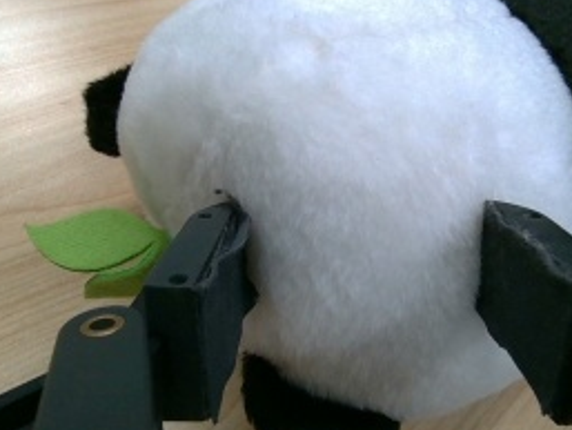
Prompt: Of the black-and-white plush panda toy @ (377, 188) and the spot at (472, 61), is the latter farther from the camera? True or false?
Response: true

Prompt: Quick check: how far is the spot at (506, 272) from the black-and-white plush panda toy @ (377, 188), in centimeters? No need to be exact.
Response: 3 cm

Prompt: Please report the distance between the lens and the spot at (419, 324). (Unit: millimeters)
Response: 90 mm

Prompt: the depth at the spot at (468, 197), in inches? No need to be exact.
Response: 4 in

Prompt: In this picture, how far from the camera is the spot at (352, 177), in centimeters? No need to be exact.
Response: 9 cm

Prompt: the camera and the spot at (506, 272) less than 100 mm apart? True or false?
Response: true

